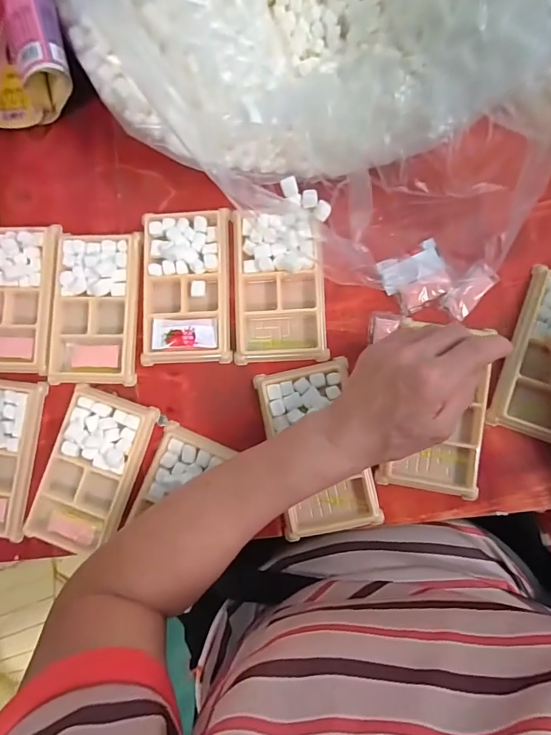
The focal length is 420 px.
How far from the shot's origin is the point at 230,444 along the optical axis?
365mm

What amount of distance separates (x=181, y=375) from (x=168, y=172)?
0.189 m

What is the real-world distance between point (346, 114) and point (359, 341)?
0.600 ft

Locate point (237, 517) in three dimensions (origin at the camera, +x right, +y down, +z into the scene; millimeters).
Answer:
(-25, 99, 281)

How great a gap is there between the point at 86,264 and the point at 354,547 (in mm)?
338

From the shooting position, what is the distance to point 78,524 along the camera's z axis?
14.40 inches

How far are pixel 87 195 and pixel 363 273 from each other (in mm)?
268

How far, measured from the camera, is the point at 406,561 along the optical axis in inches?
13.42

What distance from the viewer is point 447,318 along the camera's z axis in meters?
0.357

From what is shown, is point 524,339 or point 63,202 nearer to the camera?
point 524,339

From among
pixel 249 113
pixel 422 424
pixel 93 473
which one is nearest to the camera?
pixel 422 424

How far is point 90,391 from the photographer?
37.2 centimetres

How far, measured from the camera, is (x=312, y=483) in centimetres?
28.2

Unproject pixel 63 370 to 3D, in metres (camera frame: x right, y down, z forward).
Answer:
(-0.190, 0.003, 0.381)

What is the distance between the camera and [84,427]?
14.36 inches

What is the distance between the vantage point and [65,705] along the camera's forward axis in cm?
19.9

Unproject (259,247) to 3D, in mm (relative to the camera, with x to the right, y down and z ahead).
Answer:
(-14, -103, 363)

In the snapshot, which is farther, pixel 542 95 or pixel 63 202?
pixel 63 202

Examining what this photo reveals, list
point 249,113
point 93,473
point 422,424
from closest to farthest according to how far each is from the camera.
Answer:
point 422,424 → point 249,113 → point 93,473

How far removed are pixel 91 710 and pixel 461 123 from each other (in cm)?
41.8

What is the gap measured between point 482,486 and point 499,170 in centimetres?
24.5

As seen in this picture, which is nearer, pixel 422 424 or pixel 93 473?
pixel 422 424

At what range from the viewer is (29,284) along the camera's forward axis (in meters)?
0.391
